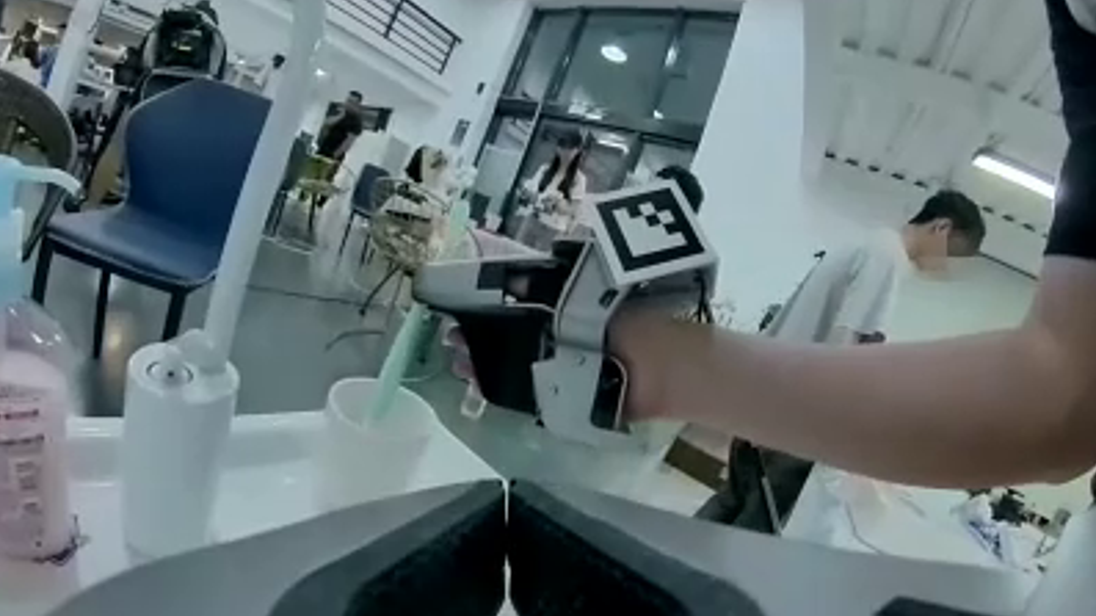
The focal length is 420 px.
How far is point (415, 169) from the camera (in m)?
5.949
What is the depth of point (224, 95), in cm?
96.8
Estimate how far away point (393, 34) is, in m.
5.795
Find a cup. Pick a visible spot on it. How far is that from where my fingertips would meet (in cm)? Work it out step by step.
Where the fingertips would meet: pixel (525, 462), depth ≈ 11.0 cm
Cup: pixel (363, 462), depth ≈ 26.0 cm
Forward = object depth - fingertip depth = 26.0 - 11.0 = 15.0 cm
Right of the fingertips ≈ -9.8 cm
Down from the fingertips ≈ 7.6 cm
Distance = sqrt(forward^2 + right^2 + down^2) = sqrt(15.0^2 + (-9.8)^2 + 7.6^2) = 19.5 cm
